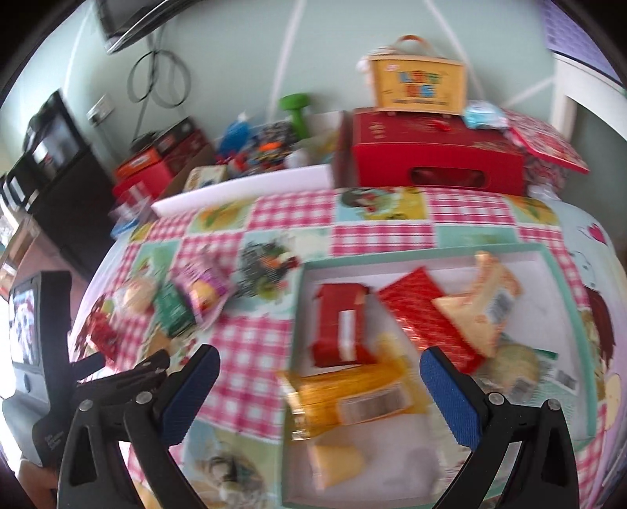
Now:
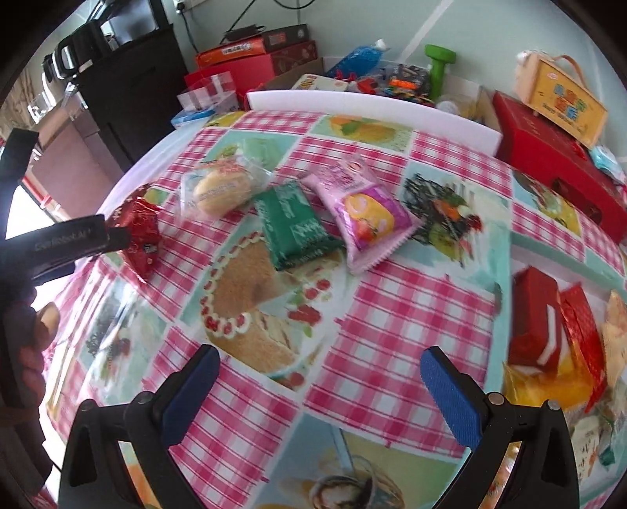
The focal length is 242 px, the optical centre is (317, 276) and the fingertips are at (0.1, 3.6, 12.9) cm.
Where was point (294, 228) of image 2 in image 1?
[170, 312]
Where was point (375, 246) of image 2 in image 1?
[211, 310]
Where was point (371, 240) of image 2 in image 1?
[206, 308]
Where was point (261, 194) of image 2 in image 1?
[156, 295]
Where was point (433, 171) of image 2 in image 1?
[262, 234]
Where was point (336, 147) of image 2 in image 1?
[202, 241]
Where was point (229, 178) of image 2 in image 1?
[136, 291]
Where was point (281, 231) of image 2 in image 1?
[165, 316]
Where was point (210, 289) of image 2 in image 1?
[144, 358]
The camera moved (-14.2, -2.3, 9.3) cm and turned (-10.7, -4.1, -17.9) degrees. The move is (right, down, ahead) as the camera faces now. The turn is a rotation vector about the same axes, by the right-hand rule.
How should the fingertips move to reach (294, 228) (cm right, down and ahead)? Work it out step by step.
Match in image 1: (170, 312)
Lens distortion: too large to triangulate
Estimated depth ≈ 17.4 cm
Right of the camera = (x − centre x) × depth ÷ focal length = (294 − 317) × 17.4 ÷ 242 = -1.7 cm
Down from the camera = (y − centre y) × depth ÷ focal length = (228 − 276) × 17.4 ÷ 242 = -3.5 cm
Offset = (right, down, depth) − fingertips = (-1.7, -3.5, 17.4) − (0.1, 3.6, 12.9) = (-1.8, -7.1, 4.5) cm
Between the fingers? no
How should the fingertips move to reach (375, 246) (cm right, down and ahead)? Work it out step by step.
Match in image 1: (211, 310)
Lens distortion: too large to triangulate
Estimated depth ≈ 16.7 cm
Right of the camera = (x − centre x) × depth ÷ focal length = (375 − 317) × 16.7 ÷ 242 = 4.0 cm
Down from the camera = (y − centre y) × depth ÷ focal length = (246 − 276) × 16.7 ÷ 242 = -2.1 cm
Offset = (right, down, depth) − fingertips = (4.0, -2.1, 16.7) − (0.1, 3.6, 12.9) = (3.9, -5.7, 3.8) cm
Between the fingers? no
